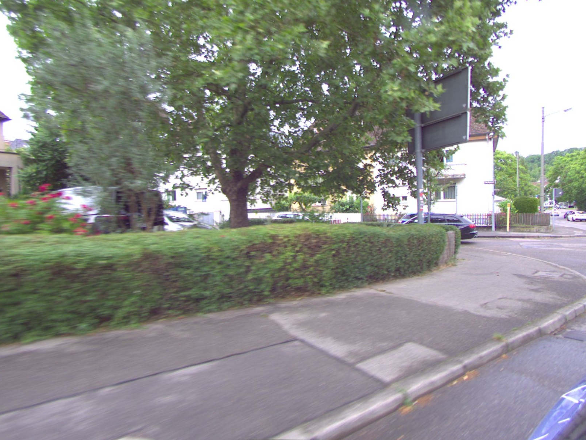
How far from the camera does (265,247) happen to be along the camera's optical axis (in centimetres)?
530

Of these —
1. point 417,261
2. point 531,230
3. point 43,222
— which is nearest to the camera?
point 43,222

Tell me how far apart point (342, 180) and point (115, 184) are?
6.83 m

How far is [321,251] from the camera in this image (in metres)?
5.84

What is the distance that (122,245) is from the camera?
4133 mm

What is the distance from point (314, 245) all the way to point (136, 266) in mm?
2686

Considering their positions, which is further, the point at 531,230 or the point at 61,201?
the point at 531,230

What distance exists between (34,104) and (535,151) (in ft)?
210

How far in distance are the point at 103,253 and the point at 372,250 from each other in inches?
175

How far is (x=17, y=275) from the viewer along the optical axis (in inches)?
134

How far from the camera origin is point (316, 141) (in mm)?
13312

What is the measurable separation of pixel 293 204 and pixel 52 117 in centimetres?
3038

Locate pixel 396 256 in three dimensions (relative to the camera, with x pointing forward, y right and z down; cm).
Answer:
(727, 205, 69)

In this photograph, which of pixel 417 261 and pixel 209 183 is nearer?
pixel 417 261

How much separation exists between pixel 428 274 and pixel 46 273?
7.30 metres

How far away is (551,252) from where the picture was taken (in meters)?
14.0

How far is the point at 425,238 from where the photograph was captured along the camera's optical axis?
784cm

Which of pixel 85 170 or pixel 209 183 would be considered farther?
pixel 209 183

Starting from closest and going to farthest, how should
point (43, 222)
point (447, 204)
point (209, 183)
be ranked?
point (43, 222) → point (209, 183) → point (447, 204)

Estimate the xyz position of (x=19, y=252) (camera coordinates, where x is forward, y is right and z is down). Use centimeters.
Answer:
(346, -266, 30)

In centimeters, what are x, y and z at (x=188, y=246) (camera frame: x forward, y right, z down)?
(445, -130, 31)

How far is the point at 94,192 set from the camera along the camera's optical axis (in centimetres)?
564

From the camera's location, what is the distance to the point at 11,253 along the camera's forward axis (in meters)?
3.45
